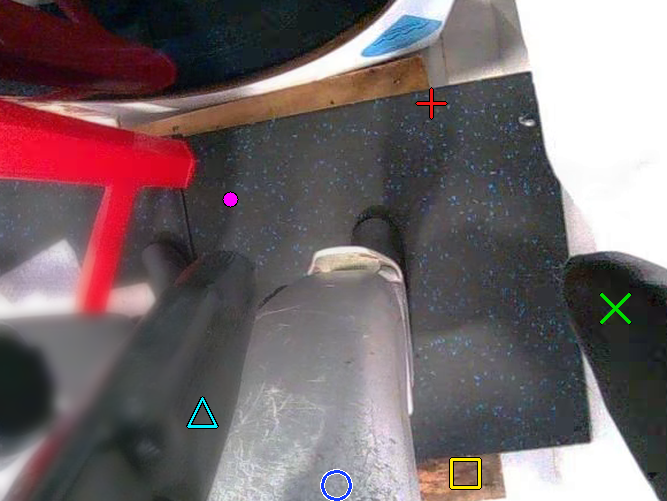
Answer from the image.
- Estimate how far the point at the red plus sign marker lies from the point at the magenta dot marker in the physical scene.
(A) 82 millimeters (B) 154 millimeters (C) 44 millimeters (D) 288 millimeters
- D
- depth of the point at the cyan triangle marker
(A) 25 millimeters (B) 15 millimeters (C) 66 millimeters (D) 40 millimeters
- C
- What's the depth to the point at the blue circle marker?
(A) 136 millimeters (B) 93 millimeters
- B
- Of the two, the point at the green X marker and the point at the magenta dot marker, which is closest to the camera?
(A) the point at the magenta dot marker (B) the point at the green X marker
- B
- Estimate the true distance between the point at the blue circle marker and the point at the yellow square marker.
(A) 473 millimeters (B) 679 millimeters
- B
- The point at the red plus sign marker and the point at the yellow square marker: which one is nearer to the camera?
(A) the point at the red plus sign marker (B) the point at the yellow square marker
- A
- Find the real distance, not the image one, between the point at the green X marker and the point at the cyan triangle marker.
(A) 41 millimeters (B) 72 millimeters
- B
